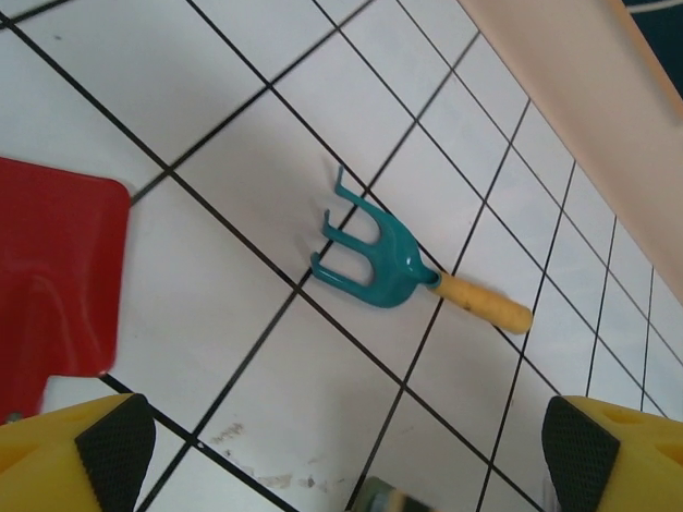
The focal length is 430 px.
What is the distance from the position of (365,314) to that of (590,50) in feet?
1.394

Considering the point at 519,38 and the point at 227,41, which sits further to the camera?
the point at 519,38

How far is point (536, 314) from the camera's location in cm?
40.0

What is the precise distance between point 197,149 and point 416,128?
19.9 centimetres

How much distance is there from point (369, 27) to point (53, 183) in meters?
0.292

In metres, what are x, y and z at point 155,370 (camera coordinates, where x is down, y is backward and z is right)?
(0.055, -0.206, -0.090)

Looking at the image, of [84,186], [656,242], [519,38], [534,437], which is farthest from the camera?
[656,242]

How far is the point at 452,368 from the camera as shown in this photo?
0.319m

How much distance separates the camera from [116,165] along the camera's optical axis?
0.221 metres

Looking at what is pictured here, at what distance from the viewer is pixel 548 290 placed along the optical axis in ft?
1.387

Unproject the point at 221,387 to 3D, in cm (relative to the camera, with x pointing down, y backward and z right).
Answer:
(6.8, -22.1, -6.2)

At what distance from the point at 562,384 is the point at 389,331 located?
0.683 ft

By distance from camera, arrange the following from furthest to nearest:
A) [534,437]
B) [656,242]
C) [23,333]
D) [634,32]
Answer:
[656,242], [634,32], [534,437], [23,333]

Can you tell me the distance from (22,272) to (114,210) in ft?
0.149

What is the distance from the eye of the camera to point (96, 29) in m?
0.235

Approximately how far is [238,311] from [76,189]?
0.320 feet

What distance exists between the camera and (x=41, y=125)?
206mm

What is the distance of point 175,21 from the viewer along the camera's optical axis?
26.5cm

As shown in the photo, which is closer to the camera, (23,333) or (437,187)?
(23,333)

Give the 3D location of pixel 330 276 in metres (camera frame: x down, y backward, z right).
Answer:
(0.012, -0.268, -0.007)

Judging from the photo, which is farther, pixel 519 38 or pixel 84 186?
pixel 519 38

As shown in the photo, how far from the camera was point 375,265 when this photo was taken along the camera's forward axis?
29.4 cm

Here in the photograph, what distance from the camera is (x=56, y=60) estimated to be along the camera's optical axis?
21.9 centimetres
